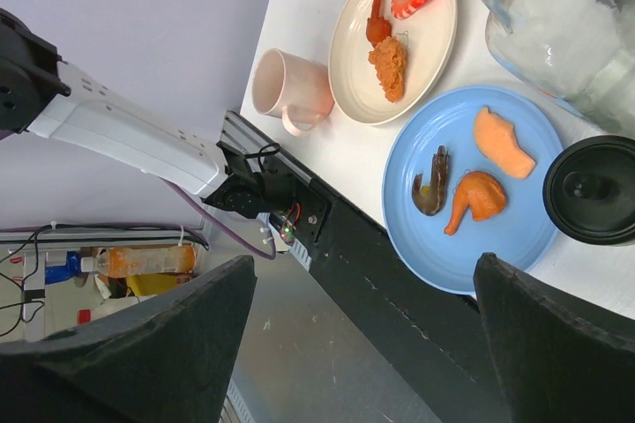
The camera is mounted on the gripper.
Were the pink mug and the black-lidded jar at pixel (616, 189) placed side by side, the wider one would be the pink mug.
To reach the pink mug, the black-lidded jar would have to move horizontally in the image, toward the left.
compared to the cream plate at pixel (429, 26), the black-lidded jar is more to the right in this shot.
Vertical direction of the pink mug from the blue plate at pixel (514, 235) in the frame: up
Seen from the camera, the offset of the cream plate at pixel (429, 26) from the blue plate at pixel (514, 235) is 3 inches left, 9 inches up and 3 inches forward.
